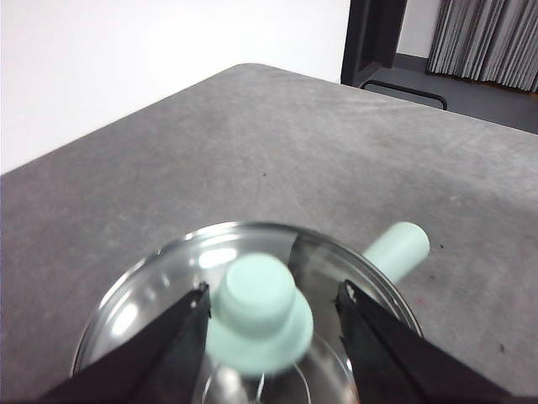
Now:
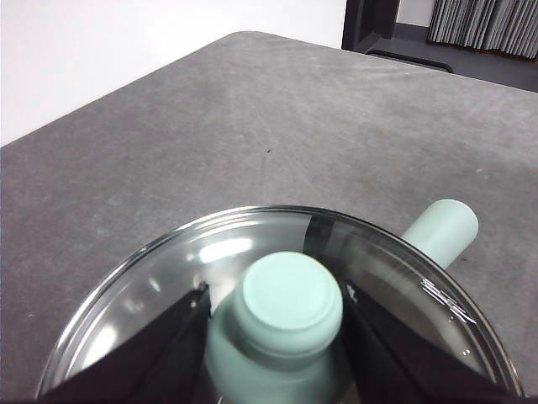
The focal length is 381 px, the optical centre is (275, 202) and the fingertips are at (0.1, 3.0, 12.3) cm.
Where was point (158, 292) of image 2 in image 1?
[166, 289]
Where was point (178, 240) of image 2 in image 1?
[182, 248]
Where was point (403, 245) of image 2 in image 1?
[358, 257]
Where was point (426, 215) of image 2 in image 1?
[385, 235]
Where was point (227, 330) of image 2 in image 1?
[218, 315]
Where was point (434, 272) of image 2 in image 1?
[379, 280]
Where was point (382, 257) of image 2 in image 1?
[344, 267]
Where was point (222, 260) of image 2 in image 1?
[217, 266]
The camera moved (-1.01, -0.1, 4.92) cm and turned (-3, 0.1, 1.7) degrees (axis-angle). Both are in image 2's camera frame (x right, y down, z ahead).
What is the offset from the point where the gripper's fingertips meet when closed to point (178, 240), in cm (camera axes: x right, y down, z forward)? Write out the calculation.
Same point in image 1: (182, 248)
Lens distortion: small
Corrected for the turn = (182, 248) rotated by (3, -0.1, -1.7) degrees = (183, 231)
Disparity in y = 231 - 240 = -9 px, too small to triangulate
Estimated depth ~ 17.7 cm
Right of the camera = (x - centre x) * depth / focal length = (178 - 275) * 17.7 / 381 = -4.5 cm
Down from the camera = (y - centre y) * depth / focal length = (240 - 202) * 17.7 / 381 = 1.8 cm
Offset = (right, down, depth) - fingertips = (-4.5, 1.8, 17.7) - (0.1, 3.0, 12.3) = (-4.6, -1.2, 5.4) cm
Would closing now pinch that exact spot? no
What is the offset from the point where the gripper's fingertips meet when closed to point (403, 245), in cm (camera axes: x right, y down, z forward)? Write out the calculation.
Same point in image 1: (358, 257)
Lens distortion: small
Corrected for the turn = (358, 257) rotated by (3, -0.1, -1.7) degrees = (358, 234)
Disparity in x = 358 - 403 = -45 px
Pixels from centre = 358 - 275 = 83 px
Depth = (focal length * move right - pixels from centre * move ahead) / disparity = (381 * (-1.01) - 83 * 4.92) / (-45) = (-384.81 - 408.36) / (-45) = -793.17 / (-45) = 17.6 cm
Right of the camera = (x - centre x) * depth / focal length = (403 - 275) * 17.6 / 381 = 5.9 cm
Down from the camera = (y - centre y) * depth / focal length = (245 - 202) * 17.6 / 381 = 2.0 cm
Offset = (right, down, depth) - fingertips = (5.9, 2.0, 17.6) - (0.1, 3.0, 12.3) = (5.8, -1.0, 5.3) cm
Would closing now pinch that exact spot? no
